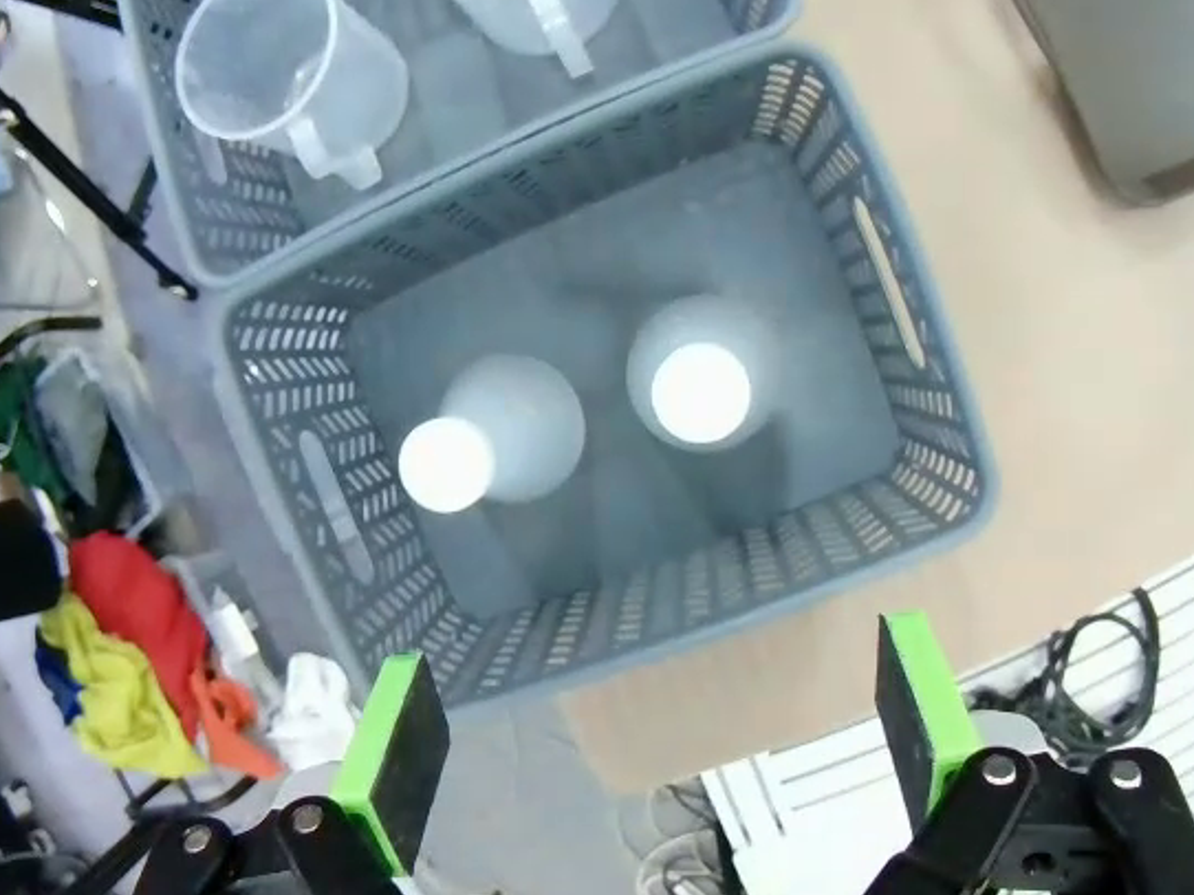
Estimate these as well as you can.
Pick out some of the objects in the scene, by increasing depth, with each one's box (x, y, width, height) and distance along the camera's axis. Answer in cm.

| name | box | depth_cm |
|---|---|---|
| white bottle | [628, 295, 150, 157] | 30.5 |
| white bottle | [399, 355, 187, 159] | 35.3 |
| gray plastic basket | [211, 46, 783, 659] | 42.3 |
| black cable | [972, 589, 189, 178] | 53.9 |
| yellow cloth | [40, 593, 167, 185] | 126.8 |
| blue cloth | [35, 630, 49, 95] | 131.4 |
| red cloth | [68, 533, 139, 208] | 131.6 |
| orange cloth | [189, 664, 95, 116] | 133.4 |
| black cable | [665, 785, 53, 42] | 142.1 |

